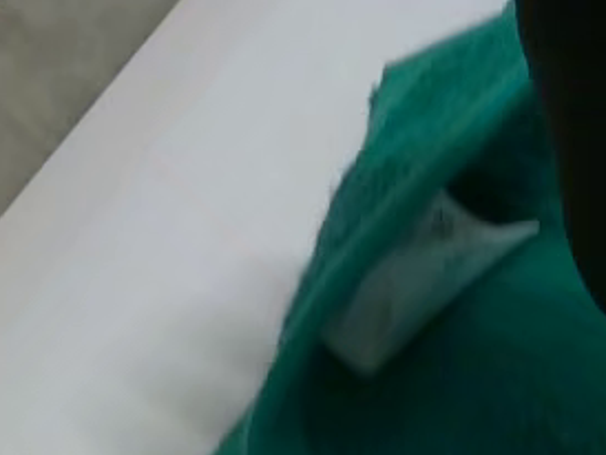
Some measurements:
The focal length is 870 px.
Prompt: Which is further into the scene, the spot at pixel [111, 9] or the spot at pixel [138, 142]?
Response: The spot at pixel [111, 9]

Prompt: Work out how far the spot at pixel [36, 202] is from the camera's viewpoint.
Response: 553 millimeters

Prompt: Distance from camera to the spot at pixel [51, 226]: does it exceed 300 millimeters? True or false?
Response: True

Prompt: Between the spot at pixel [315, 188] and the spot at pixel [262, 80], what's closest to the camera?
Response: The spot at pixel [315, 188]

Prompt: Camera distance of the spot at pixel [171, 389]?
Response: 286 millimeters

